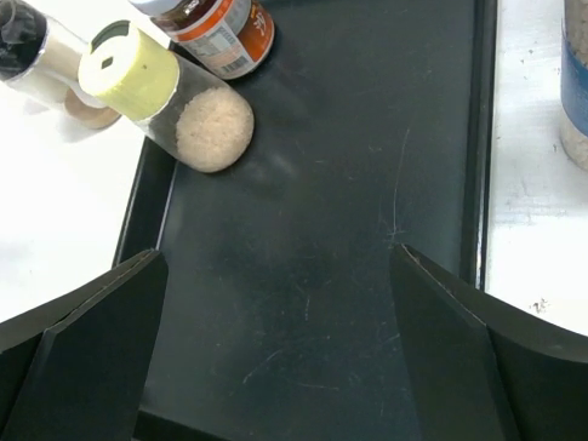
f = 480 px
### Find which of the spot at (75, 122) and the spot at (29, 404) lies farther from the camera. Answer in a sentence.
The spot at (75, 122) is farther.

### In the actual world, the spot at (320, 177) is how far from the spot at (75, 122) (millimetres)? A rough figure will do. Tell me briefly.
About 272 mm.

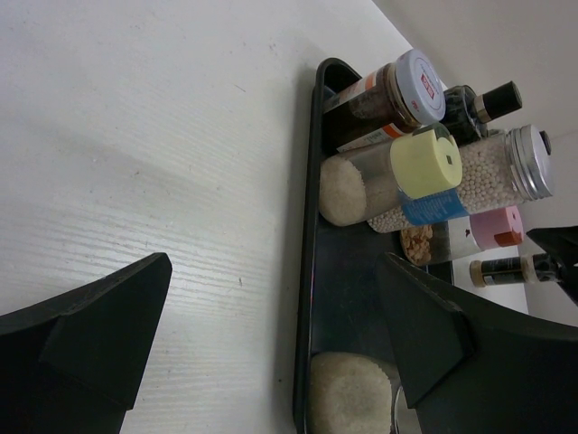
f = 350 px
### Find which of the spot at (54, 197) and the spot at (268, 409) lies farther from the camera. Answer in a sentence.
The spot at (268, 409) is farther.

### In the actual world, the spot at (468, 218) is how far from the spot at (96, 378) (millimetres)? A rough figure will do. Tell me briefly.
About 340 mm.

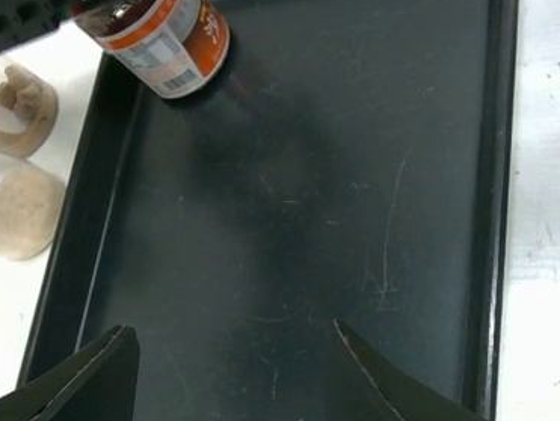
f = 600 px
### Find which of the spot at (421, 359) and the spot at (21, 119) lies farther from the camera. Answer in a sentence.
The spot at (21, 119) is farther.

### In the actual world, the spot at (98, 178) is how far from the spot at (21, 119) (millimetres)? A rough figure will do. Tell me briefly.
About 85 mm.

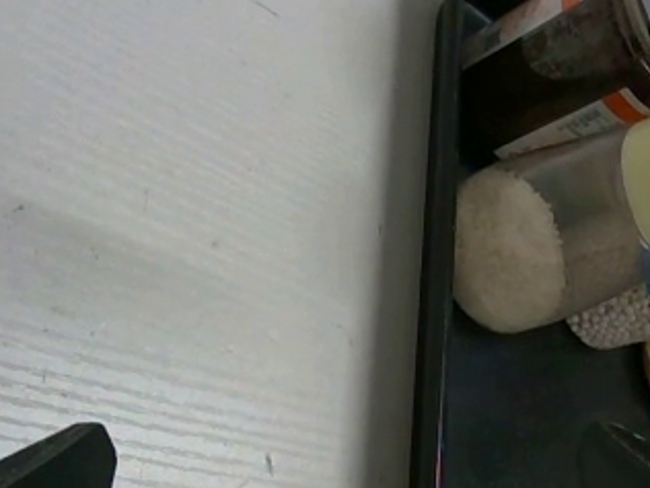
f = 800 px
### Find which of the spot at (31, 143) and the spot at (266, 134) lies farther from the camera. Answer in a sentence.
The spot at (266, 134) is farther.

### In the actual world, the spot at (430, 112) is how far from the spot at (214, 77) (millimetres)? A rough figure will do. Tell me briefly.
About 91 mm.

